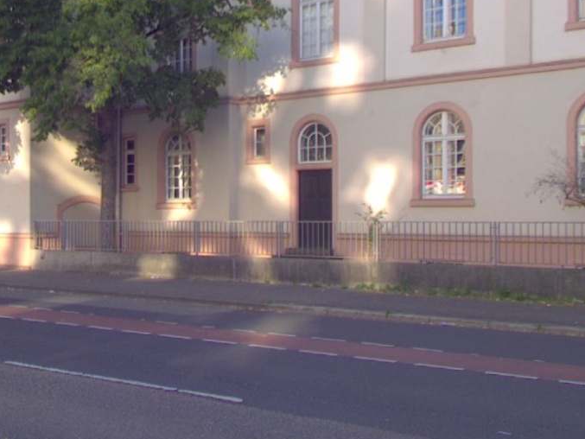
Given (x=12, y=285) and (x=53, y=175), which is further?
(x=53, y=175)

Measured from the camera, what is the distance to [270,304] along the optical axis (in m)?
16.0

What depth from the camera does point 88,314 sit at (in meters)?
14.5

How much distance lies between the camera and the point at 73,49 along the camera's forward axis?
67.2 feet

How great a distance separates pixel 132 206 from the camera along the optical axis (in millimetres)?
26598

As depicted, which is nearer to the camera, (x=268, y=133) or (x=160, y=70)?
(x=160, y=70)

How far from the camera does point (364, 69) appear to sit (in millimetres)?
22955

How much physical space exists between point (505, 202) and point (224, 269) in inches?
260

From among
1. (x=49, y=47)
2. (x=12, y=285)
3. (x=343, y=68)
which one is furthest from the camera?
(x=343, y=68)

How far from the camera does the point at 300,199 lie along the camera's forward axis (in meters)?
24.1

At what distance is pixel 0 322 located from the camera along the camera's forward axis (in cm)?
1257

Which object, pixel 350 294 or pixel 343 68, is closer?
pixel 350 294

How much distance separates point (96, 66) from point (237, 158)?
7274 mm

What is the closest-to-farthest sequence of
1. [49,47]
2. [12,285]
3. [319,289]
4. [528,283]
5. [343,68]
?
[528,283] < [319,289] < [12,285] < [49,47] < [343,68]

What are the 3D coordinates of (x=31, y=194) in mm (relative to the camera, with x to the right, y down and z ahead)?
(-7444, -687, 23809)

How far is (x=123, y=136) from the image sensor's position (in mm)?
26746

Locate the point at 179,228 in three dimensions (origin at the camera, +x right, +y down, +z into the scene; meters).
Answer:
(-3.40, 0.28, 25.59)

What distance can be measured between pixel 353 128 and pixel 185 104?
4.48 metres

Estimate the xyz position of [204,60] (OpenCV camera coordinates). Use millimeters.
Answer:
(-2597, -4539, 25189)

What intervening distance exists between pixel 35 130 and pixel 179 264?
656 cm

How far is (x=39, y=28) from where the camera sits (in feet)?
71.8

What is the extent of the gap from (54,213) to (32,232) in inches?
38.8

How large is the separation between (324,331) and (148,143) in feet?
48.6
